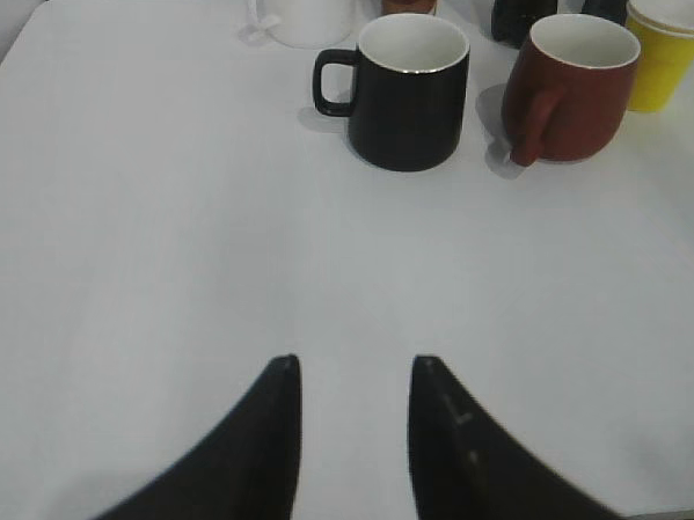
At which pixel can you see a black cup, and how far away, in mm? Not visible? Then just say "absent". (404, 90), 384mm
What's the straight distance from pixel (645, 199) over to pixel (109, 203), in mm? 385mm.
